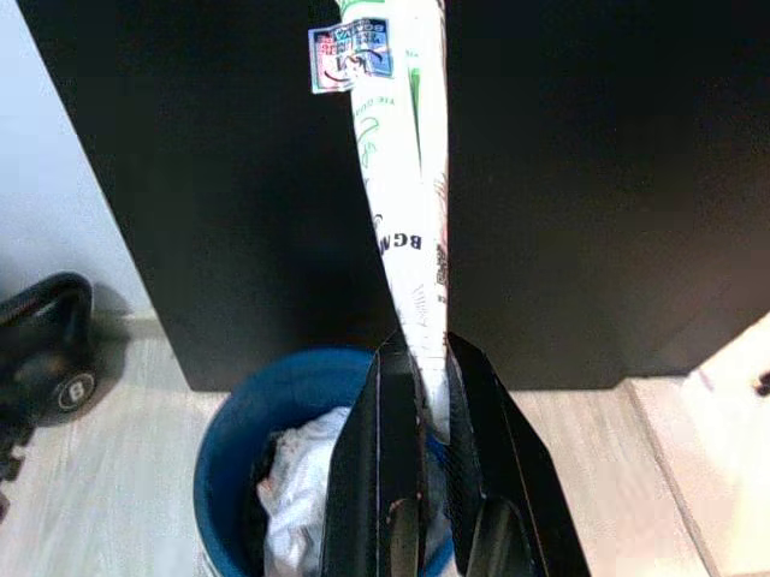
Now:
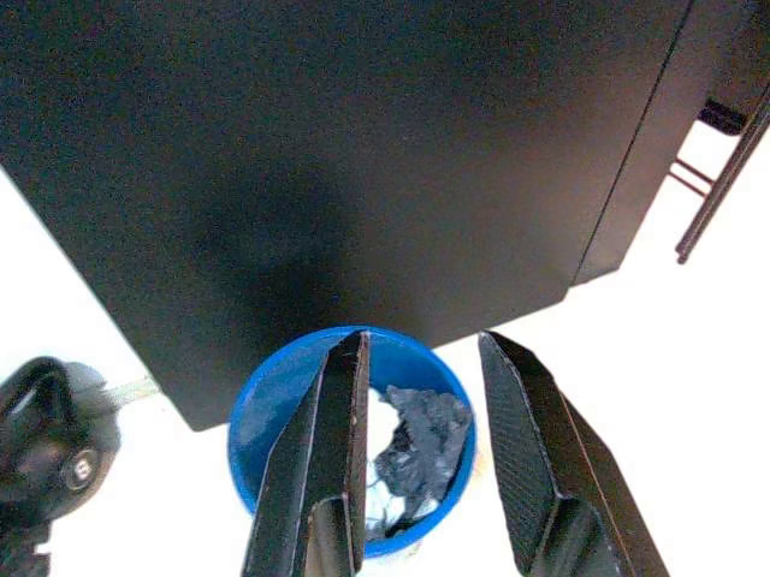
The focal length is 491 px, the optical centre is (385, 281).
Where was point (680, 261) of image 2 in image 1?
[760, 393]
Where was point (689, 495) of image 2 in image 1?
out of view
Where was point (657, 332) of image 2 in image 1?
[706, 459]
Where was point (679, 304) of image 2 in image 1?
[742, 438]
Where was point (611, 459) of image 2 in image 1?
on the gripper
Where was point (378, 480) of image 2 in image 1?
hidden
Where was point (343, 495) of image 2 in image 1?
on the gripper
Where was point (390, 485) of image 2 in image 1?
hidden
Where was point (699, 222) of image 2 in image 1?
out of view
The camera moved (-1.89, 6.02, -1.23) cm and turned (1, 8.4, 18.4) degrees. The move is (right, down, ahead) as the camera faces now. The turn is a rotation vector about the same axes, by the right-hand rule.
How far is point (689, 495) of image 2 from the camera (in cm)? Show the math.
In image 1: out of view, so can't triangulate
Depth by eye ≈ 80.5 cm
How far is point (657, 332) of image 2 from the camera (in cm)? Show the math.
In image 1: (706, 459)
Lens distortion: small
With the camera's turn undone = (706, 459) rotated by (-1, -8.4, -18.4) degrees = (650, 362)
Disparity in y = 362 - 332 = 30 px
Pixels from centre = 362 - 281 = 81 px
Depth = (focal length · move down - pixels from centre · move ahead) / disparity = (491 · 6.02 - 81 · (-1.23)) / 30 = (2955.82 - (-99.63)) / 30 = 3055.45 / 30 = 101.8 cm
